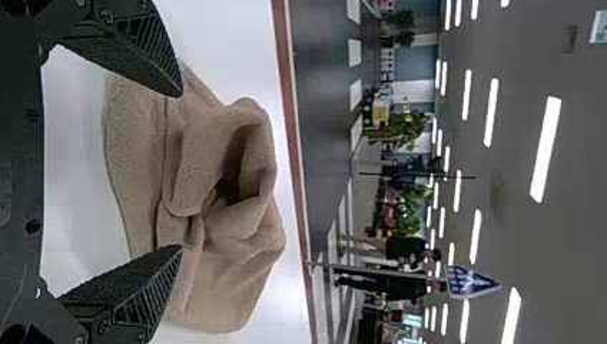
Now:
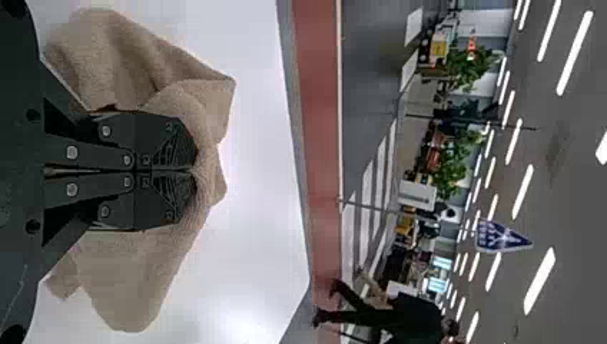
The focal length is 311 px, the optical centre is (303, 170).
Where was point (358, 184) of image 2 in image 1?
[324, 244]
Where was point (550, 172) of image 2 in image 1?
[496, 214]
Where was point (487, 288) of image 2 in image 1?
[462, 341]
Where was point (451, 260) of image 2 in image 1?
[421, 316]
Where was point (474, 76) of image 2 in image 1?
[414, 135]
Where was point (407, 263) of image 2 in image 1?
[379, 325]
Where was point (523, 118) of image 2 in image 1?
[461, 169]
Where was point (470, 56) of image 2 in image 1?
[407, 118]
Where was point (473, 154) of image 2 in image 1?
[422, 206]
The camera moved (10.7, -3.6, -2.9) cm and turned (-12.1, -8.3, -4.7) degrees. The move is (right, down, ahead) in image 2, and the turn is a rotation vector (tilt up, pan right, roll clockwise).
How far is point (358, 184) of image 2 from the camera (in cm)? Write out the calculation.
Match in image 1: (324, 244)
Lens distortion: small
Without the rotation = (324, 244) rotated by (12.1, 8.3, 4.7) degrees = (365, 181)
Disparity in x = 365 − 358 = 7 px, too small to triangulate
Depth by eye ≈ 468.5 cm
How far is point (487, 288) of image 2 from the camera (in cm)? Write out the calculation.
Match in image 1: (462, 341)
Lens distortion: small
Without the rotation = (462, 341) rotated by (12.1, 8.3, 4.7) degrees = (493, 287)
Disparity in x = 493 − 487 = 6 px, too small to triangulate
Depth by eye ≈ 716.7 cm
